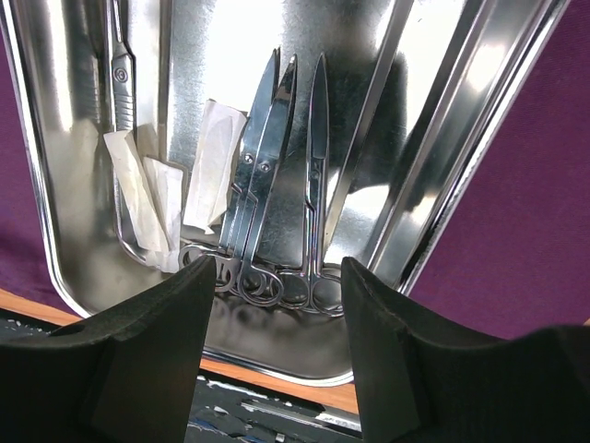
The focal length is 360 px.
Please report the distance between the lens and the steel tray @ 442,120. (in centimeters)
14.7
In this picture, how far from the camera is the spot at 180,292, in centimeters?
10.5
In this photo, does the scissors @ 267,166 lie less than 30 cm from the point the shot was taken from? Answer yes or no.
Yes
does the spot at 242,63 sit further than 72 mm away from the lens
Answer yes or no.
Yes
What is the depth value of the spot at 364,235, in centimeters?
18.2
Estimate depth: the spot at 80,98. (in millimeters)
154
